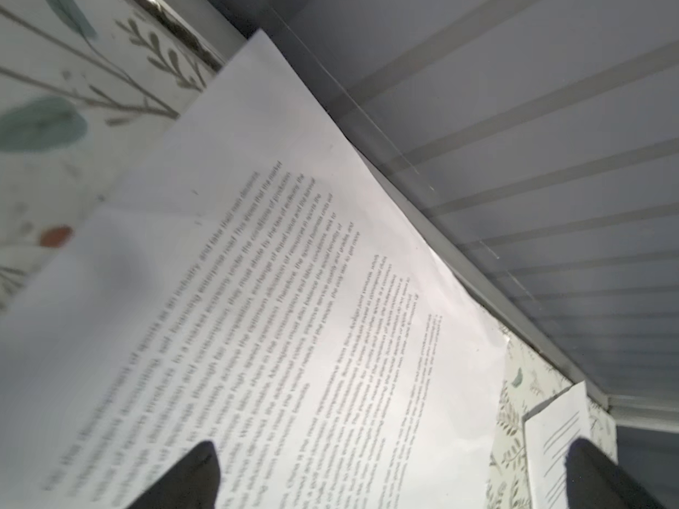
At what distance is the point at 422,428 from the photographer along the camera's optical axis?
0.766ft

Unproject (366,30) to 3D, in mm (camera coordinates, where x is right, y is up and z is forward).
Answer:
(15, 106, 185)

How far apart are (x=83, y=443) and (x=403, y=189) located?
22.6 cm

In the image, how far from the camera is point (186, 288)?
0.15 metres

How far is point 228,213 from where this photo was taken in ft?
0.55

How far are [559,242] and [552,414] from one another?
0.20 m

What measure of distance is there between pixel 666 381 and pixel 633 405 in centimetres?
13.9

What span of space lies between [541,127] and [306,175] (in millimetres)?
135

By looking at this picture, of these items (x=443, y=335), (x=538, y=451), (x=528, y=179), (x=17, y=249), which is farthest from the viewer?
(x=538, y=451)

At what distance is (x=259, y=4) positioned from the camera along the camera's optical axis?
194 millimetres

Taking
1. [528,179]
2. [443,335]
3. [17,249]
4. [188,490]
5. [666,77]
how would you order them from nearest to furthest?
[188,490] → [17,249] → [666,77] → [528,179] → [443,335]

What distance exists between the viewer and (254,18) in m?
0.20

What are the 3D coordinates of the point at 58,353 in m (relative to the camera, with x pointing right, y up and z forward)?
(-0.084, -0.028, 0.127)

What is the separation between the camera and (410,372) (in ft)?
0.76

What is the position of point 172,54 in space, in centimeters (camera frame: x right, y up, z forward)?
(-6.7, 7.6, 16.1)

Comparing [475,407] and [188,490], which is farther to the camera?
[475,407]

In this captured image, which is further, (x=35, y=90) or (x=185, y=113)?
(x=185, y=113)

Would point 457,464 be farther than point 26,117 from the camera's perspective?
Yes

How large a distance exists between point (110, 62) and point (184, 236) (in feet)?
0.21

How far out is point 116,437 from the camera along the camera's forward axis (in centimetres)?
13.3

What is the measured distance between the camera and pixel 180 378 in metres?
0.15

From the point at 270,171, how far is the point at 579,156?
179mm

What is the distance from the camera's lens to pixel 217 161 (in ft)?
0.55
